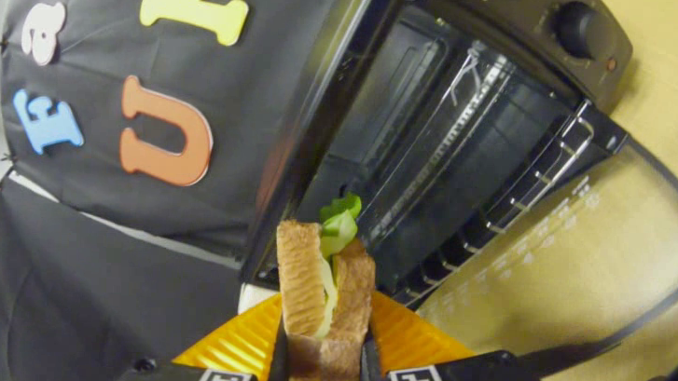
Distance of the spot at (172, 290) from camera < 100 centimeters? Answer yes or no. Answer: Yes
closer to camera: the spot at (494, 45) or the spot at (218, 82)? Answer: It's the spot at (494, 45).
camera distance: the spot at (318, 119) less than the spot at (543, 176)? Answer yes or no. Answer: Yes
Measure the straight-line distance from the spot at (318, 119) to the spot at (491, 257). Answer: roughly 20.3 centimeters
How far from the camera would you say the spot at (441, 311) is? Answer: Depth: 27.3 centimeters.
Guess how far the spot at (491, 257) is from the lens. Answer: Around 24.0 centimeters.
Estimate how far the spot at (441, 311) lies from the spot at (543, 176) in the physical scene. Answer: 17.9 centimeters or so.
